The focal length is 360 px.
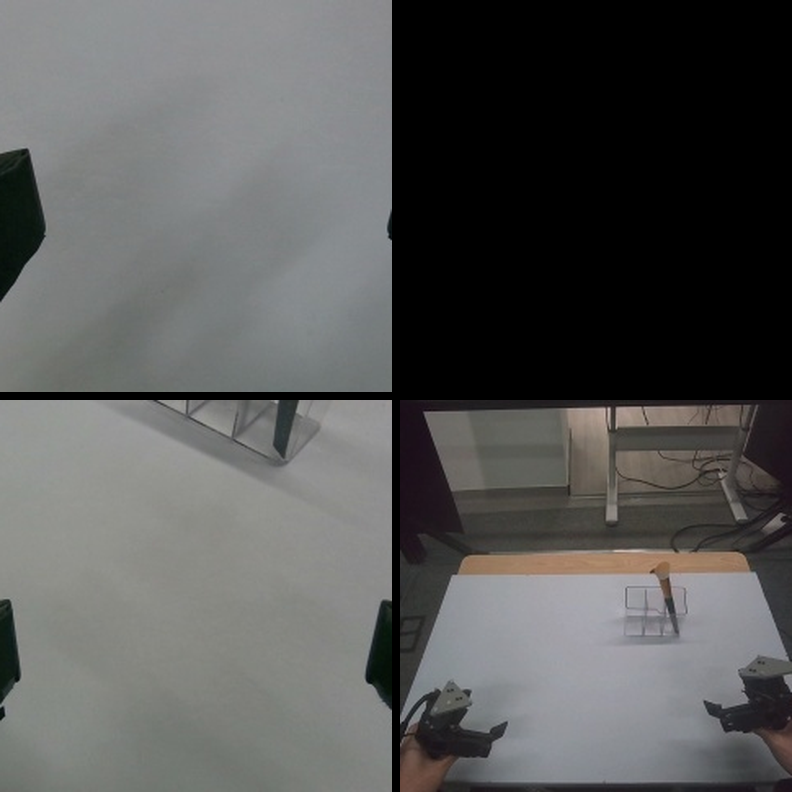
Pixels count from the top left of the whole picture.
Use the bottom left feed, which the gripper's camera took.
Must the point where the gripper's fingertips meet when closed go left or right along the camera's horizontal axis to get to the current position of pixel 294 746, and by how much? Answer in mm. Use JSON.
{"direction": "right", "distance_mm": 48}

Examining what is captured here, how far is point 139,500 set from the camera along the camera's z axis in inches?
9.03

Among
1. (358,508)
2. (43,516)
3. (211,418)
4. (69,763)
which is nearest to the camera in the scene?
(69,763)

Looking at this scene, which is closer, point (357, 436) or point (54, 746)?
point (54, 746)

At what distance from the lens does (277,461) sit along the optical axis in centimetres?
25.1

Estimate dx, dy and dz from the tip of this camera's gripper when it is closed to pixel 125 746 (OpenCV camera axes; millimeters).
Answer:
(-29, 61, 47)

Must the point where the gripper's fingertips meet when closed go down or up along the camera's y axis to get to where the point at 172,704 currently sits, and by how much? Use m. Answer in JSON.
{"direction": "down", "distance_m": 0.044}

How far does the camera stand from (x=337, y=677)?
186mm

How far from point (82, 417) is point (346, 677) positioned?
0.254m

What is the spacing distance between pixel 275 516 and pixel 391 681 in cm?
16.3

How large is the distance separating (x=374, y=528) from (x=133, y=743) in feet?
0.634

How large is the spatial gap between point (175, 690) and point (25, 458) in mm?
194

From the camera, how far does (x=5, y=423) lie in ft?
0.839

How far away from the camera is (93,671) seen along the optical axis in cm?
17.4

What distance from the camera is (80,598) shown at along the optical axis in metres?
0.192

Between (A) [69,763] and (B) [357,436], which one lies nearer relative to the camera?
(A) [69,763]

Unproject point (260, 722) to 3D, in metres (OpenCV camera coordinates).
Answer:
(0.030, 0.060, 0.171)

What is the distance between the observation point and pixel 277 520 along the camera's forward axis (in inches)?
9.08

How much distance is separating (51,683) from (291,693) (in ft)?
0.389

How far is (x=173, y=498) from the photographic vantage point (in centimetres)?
23.2

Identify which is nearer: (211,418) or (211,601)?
(211,601)

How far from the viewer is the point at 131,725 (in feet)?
0.539

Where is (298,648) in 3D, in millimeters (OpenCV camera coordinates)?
(52, 28, 191)

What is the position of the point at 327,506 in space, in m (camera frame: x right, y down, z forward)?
(0.084, -0.058, 0.240)

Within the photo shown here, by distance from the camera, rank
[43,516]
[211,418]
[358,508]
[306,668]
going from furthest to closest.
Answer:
[211,418]
[358,508]
[43,516]
[306,668]

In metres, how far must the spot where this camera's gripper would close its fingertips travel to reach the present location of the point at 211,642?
0.078
